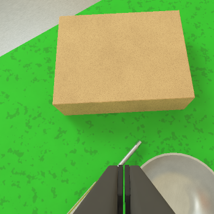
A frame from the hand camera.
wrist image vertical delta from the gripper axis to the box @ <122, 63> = up 3.9 centimeters
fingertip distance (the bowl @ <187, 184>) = 25.0 centimeters
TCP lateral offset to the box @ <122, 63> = left 0.2 centimeters
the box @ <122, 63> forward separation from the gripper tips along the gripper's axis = 23.2 centimeters
